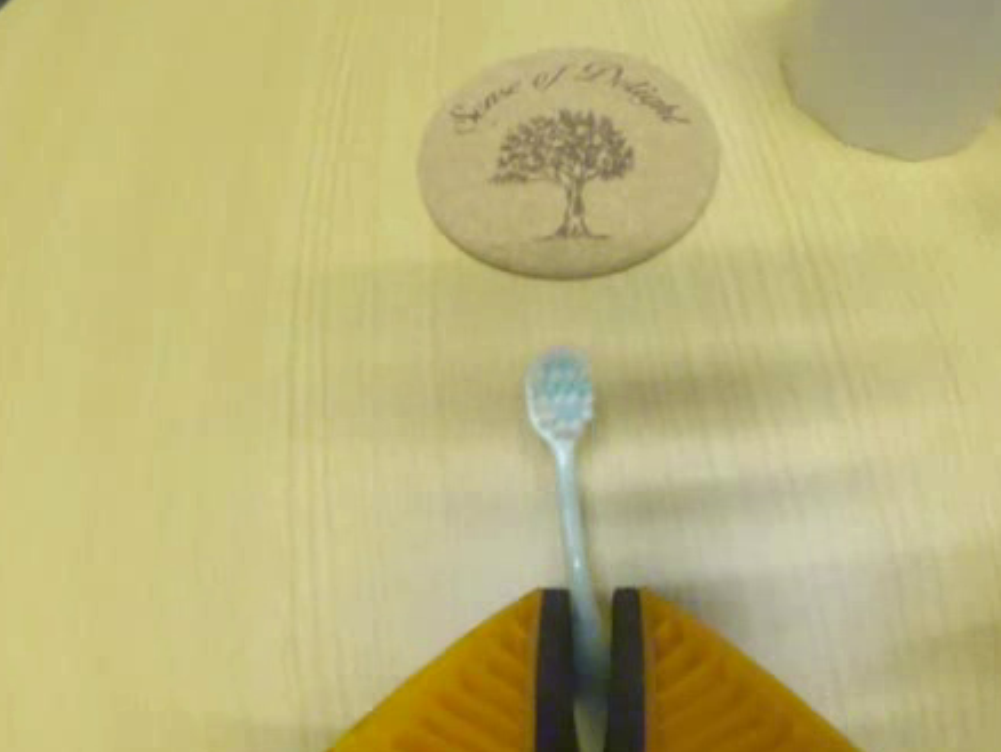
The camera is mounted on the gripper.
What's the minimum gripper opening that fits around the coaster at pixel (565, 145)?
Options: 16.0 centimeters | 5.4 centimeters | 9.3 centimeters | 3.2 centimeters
9.3 centimeters
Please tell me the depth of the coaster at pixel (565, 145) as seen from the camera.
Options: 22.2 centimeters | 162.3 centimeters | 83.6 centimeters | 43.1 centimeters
22.2 centimeters
